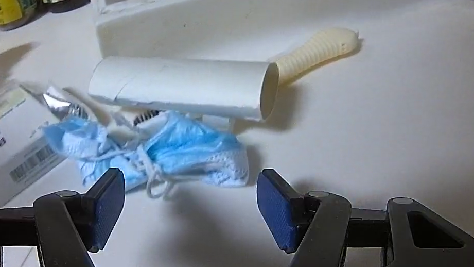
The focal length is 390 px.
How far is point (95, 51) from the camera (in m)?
0.336
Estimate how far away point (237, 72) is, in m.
0.206
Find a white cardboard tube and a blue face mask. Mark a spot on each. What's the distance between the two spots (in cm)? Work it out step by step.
White cardboard tube: pixel (238, 89), depth ≈ 19.9 cm
Blue face mask: pixel (172, 147), depth ≈ 19.5 cm
Difference across the image ≈ 4.5 cm
Depth difference = 19.9 - 19.5 = 0.4 cm
Total distance = sqrt(difference across the image^2 + depth difference^2) = sqrt(4.5^2 + 0.4^2) = 4.5 cm
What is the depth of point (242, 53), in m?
0.289
